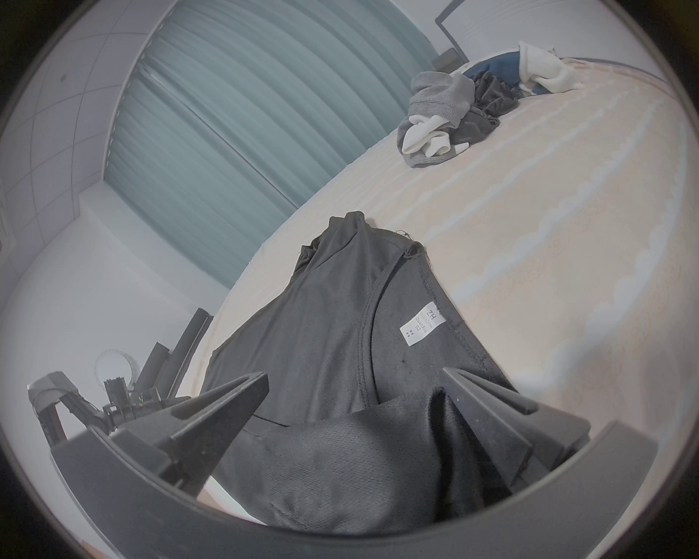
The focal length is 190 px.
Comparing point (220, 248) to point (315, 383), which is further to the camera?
point (220, 248)

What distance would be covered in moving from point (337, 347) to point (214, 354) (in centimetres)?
50.5

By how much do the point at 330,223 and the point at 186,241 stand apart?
2.400 m

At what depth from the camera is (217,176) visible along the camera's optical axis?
1373 mm

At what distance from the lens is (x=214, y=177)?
4.516ft

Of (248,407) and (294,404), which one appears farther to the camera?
(294,404)

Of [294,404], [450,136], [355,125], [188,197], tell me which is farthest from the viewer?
[188,197]

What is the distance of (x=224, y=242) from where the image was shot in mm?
1868

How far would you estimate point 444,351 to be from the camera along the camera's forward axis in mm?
105

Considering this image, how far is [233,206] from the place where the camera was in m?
1.586

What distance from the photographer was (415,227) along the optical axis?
210 mm

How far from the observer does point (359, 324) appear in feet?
0.551

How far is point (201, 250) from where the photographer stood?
75.75 inches

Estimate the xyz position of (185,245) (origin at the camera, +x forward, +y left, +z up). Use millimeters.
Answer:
(1849, 1997, 410)

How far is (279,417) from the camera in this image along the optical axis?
0.506ft

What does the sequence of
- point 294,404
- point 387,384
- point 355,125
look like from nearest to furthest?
point 387,384 → point 294,404 → point 355,125

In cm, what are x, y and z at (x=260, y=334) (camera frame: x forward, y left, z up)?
(31.2, 15.8, -9.9)

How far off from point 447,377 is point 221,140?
1968 millimetres

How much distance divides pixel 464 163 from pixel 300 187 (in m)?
1.509

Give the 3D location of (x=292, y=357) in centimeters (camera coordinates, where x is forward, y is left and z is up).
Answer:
(20.6, 6.5, -9.1)

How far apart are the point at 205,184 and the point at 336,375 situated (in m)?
2.091

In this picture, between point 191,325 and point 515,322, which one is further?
point 191,325

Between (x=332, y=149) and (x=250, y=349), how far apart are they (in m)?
1.483
